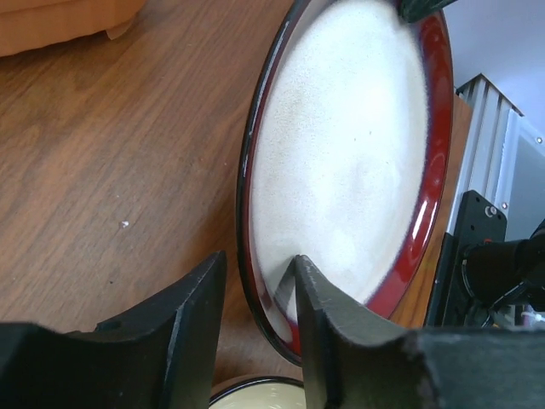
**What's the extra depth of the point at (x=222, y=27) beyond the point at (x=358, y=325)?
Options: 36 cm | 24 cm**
24 cm

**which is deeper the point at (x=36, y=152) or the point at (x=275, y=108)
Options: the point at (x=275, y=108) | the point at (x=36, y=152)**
the point at (x=36, y=152)

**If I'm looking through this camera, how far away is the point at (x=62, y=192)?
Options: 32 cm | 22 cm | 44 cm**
22 cm

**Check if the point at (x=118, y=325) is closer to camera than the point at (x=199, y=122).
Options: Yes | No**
Yes

